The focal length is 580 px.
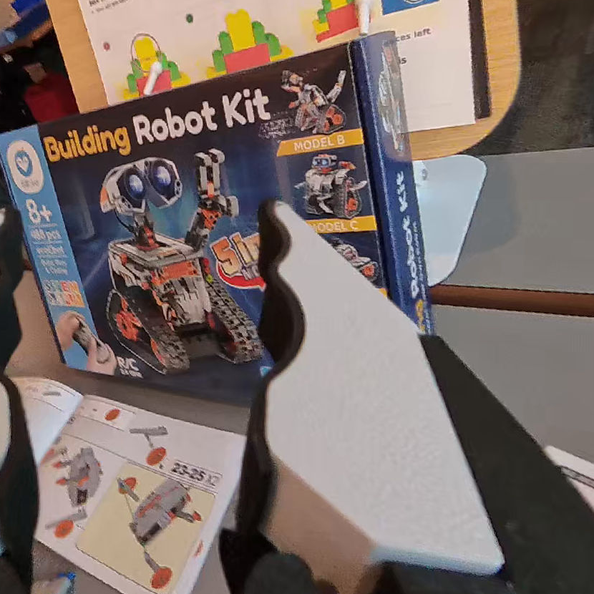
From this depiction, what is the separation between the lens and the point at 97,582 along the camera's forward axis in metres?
0.385

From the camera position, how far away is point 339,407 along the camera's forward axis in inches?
3.32

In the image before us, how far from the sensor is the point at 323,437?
0.080m

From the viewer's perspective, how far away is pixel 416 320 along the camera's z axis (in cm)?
36.6

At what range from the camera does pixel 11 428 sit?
0.230 ft

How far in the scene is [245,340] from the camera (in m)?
0.400

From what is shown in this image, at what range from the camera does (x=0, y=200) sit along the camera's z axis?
79.2 cm

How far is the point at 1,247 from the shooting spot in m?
0.104

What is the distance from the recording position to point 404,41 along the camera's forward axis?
355 millimetres

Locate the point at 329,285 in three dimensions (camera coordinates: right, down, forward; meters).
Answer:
(0.004, -0.002, 0.108)
